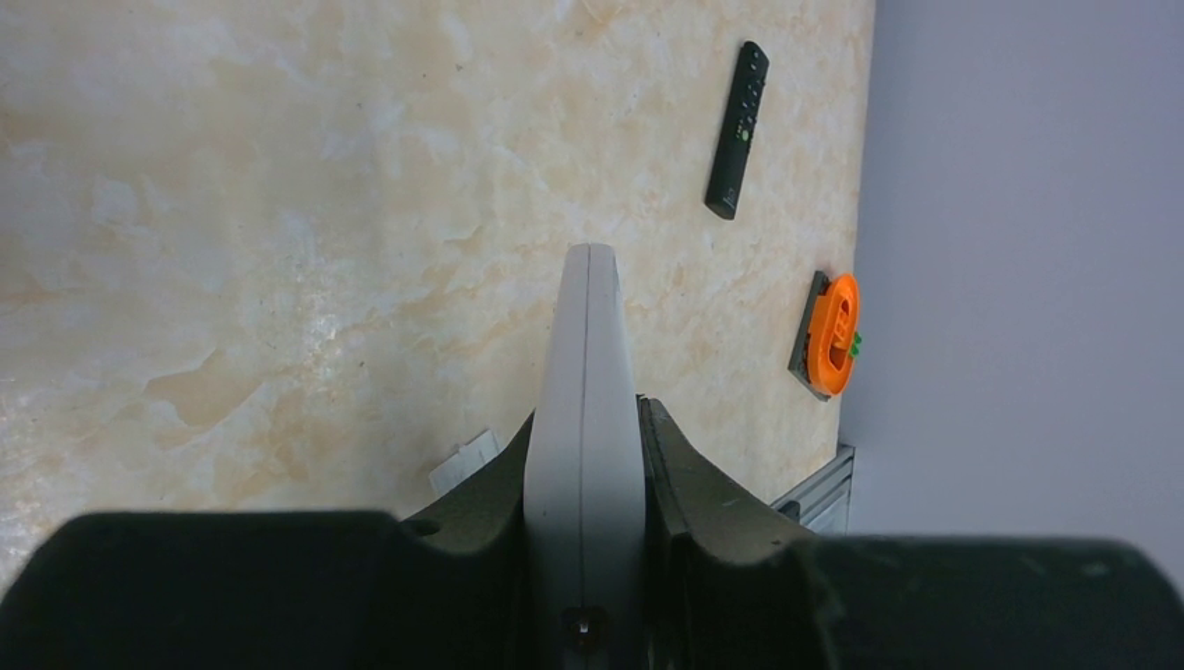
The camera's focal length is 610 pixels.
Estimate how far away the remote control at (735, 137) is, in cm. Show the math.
Physical span ≈ 15.5 cm
Edges: (718, 214), (756, 45)
Span in the image = sqrt((756 - 718)^2 + (214 - 45)^2) = 173 px
Depth = focal length * physical span / span in the image = 610 * 15.5 / 173 = 54.7 cm
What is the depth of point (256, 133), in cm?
25.2
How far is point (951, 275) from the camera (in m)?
0.797
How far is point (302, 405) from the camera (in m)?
0.282
